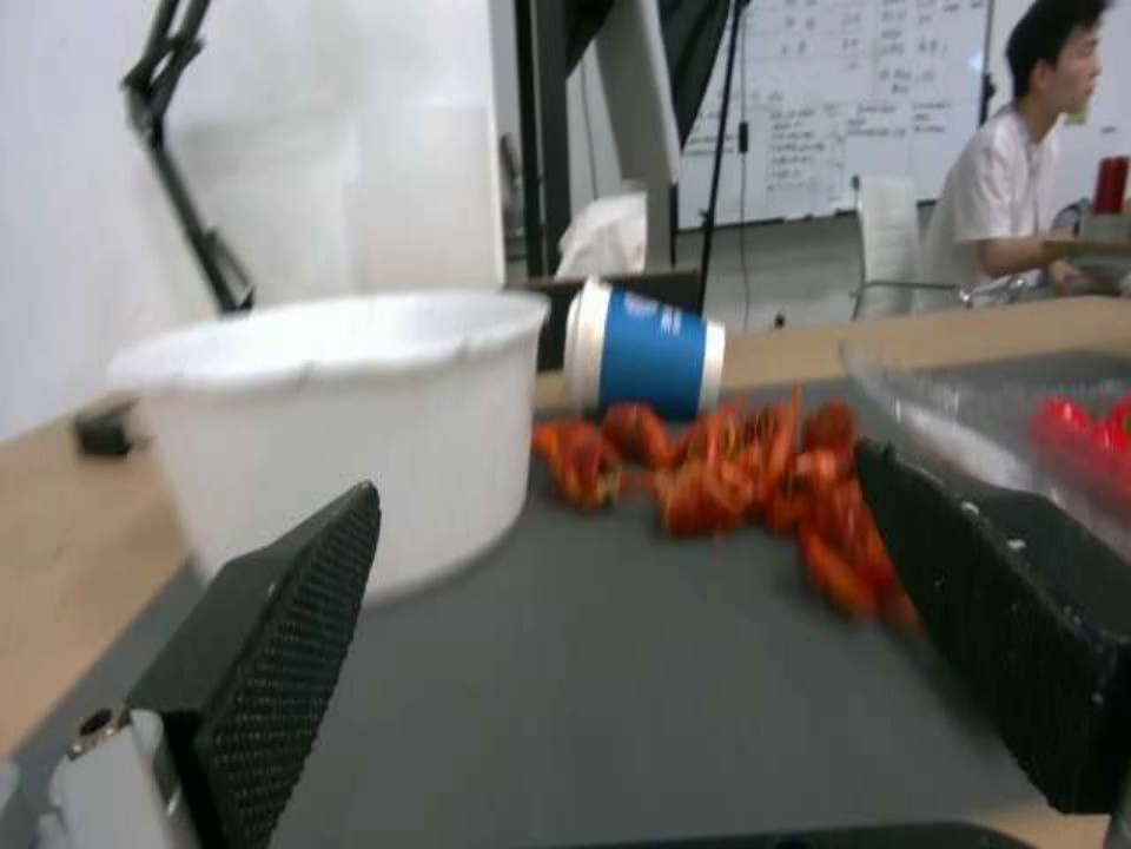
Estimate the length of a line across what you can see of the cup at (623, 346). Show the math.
Real size ≈ 12.7 cm
Edges: (565, 341), (724, 357)
Apparent size = √((724 - 565)² + (357 - 341)²) = 160 px
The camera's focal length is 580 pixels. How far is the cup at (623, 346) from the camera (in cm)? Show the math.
Distance from the camera = focal length × real size / apparent size = 580 × 12.7 / 160 = 46.0 cm
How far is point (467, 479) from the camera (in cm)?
28.2
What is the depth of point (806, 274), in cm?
275.5
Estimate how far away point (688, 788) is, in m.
0.181
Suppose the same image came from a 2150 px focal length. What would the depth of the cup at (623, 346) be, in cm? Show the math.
Distance from the camera = focal length × real size / apparent size = 2150 × 12.7 / 160 = 170.7 cm
